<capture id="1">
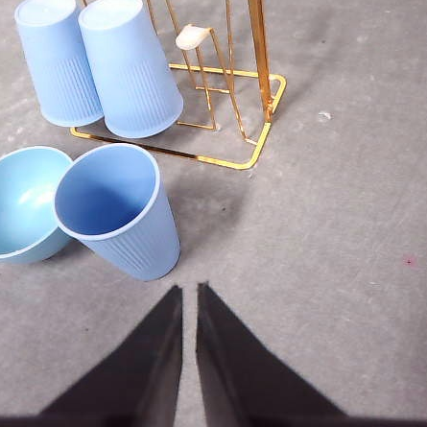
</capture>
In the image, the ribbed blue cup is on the left.
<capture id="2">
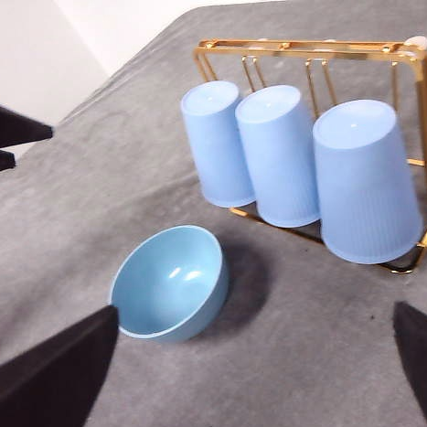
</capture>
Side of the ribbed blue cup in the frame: right.
